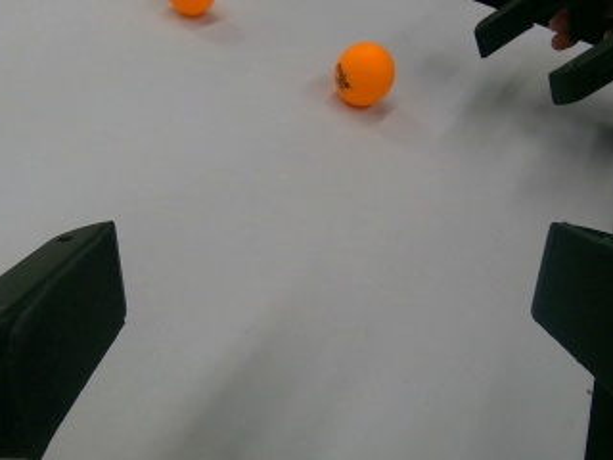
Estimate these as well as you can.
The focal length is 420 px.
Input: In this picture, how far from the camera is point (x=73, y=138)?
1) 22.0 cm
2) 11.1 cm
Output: 1)
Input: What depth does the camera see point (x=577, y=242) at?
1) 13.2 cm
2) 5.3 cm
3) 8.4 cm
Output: 3)
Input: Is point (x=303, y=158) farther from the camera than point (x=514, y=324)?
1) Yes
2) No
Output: 1)
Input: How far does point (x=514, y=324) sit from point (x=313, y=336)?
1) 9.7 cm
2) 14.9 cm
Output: 1)
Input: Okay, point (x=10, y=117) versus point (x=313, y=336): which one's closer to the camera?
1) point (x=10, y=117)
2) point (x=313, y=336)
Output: 2)
